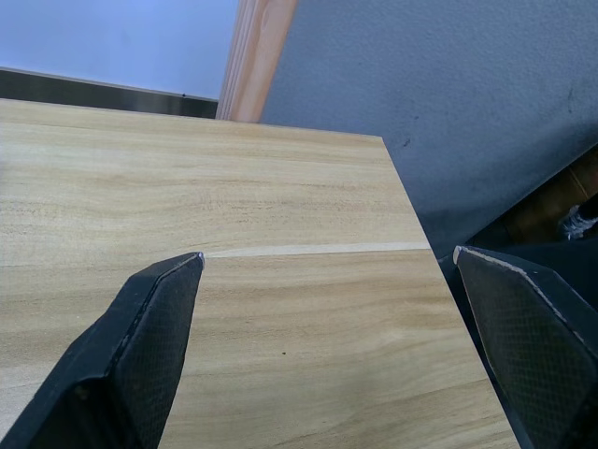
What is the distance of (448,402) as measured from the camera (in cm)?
15.9

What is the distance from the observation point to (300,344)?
0.509 feet

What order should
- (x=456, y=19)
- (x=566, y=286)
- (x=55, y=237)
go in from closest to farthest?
1. (x=566, y=286)
2. (x=55, y=237)
3. (x=456, y=19)

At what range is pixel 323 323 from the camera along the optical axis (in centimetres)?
16.5

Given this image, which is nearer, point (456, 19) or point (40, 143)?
point (40, 143)

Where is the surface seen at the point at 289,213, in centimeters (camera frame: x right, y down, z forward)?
(-0.6, -0.5, 19.7)

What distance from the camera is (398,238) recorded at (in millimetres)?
212

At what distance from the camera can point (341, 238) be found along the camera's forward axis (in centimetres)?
19.8

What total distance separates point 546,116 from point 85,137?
763 millimetres

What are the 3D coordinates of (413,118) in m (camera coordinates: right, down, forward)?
(0.211, -0.194, 0.671)

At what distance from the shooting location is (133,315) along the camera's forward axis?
6.7 centimetres

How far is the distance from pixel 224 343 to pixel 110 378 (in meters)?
0.091

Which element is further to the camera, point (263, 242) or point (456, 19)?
point (456, 19)

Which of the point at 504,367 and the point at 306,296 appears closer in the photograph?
the point at 504,367

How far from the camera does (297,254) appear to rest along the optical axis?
7.19 inches

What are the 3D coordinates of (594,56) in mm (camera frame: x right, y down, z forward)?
(456, -258, 555)

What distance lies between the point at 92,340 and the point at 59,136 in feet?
0.520

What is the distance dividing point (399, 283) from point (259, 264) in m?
0.075

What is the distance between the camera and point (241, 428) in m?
0.130

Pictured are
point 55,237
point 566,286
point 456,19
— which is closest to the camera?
point 566,286

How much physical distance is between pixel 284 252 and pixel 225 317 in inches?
1.77

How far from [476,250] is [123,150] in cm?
17.2

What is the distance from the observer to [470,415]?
0.158 m
